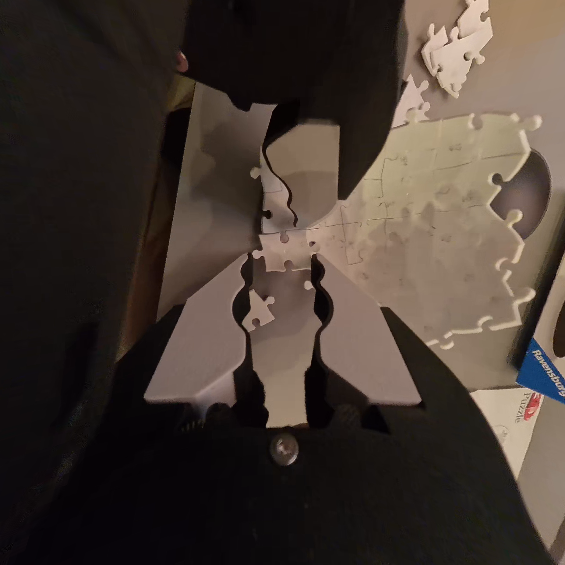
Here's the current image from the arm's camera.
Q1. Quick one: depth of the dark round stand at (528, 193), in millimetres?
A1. approx. 196 millimetres

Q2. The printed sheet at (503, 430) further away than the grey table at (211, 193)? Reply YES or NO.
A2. YES

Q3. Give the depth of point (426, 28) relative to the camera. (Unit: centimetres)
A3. approx. 16.0 centimetres

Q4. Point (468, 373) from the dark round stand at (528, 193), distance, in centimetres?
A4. approx. 16.7 centimetres

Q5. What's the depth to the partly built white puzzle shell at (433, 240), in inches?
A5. approx. 5.3 inches

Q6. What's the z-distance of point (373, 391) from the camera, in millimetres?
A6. approx. 65 millimetres

